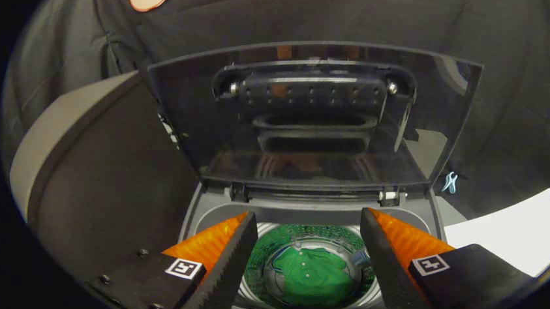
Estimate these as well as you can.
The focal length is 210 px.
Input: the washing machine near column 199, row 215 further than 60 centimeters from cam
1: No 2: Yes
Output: 1
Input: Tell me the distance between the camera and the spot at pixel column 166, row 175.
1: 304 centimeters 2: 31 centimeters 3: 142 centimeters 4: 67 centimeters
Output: 2
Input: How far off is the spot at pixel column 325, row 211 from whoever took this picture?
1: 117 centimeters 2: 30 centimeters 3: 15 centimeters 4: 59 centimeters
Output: 2
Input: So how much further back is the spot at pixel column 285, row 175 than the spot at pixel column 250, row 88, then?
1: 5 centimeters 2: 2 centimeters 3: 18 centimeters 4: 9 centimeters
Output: 4
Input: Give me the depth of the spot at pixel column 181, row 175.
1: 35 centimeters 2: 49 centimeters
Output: 1
